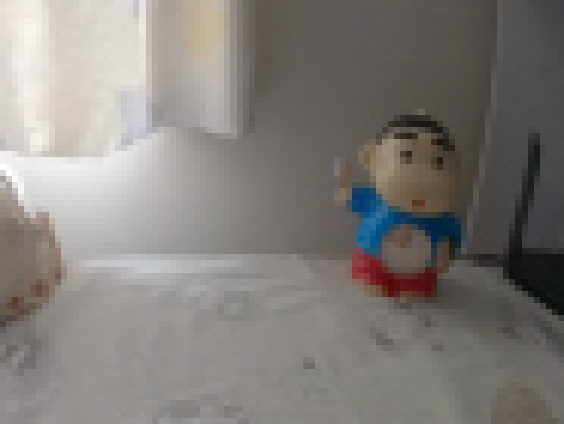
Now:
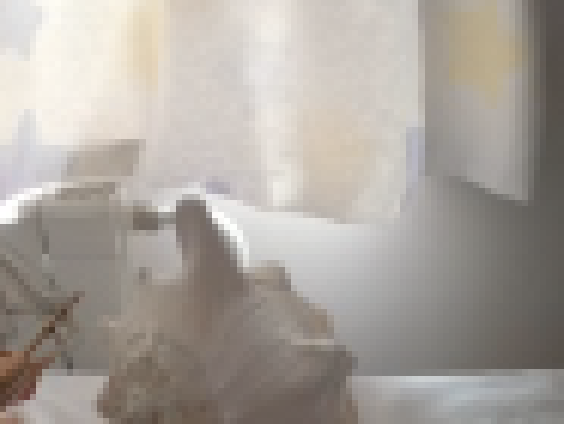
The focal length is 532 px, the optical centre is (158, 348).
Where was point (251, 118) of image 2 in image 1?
[15, 92]
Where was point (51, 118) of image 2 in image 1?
out of view
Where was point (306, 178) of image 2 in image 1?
[53, 132]
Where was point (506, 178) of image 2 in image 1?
[220, 120]
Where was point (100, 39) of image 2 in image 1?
out of view
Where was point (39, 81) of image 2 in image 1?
out of view
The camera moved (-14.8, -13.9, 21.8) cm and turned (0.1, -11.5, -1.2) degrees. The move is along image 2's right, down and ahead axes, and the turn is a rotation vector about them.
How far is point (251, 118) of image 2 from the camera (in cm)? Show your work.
In image 1: (15, 92)
Lens distortion: too large to triangulate
Depth ≈ 48.3 cm
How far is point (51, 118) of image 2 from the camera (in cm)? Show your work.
In image 1: out of view, so can't triangulate
Depth ≈ 56.6 cm
